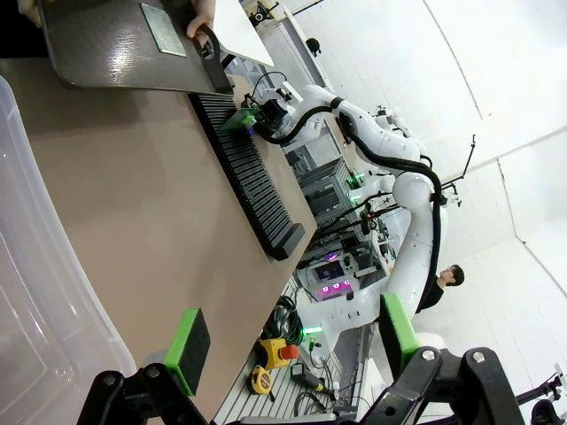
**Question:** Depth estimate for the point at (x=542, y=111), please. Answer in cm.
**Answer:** Around 309.7 cm.

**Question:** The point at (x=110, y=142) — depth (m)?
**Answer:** 0.431 m from the camera.

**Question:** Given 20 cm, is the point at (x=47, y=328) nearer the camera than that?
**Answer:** No

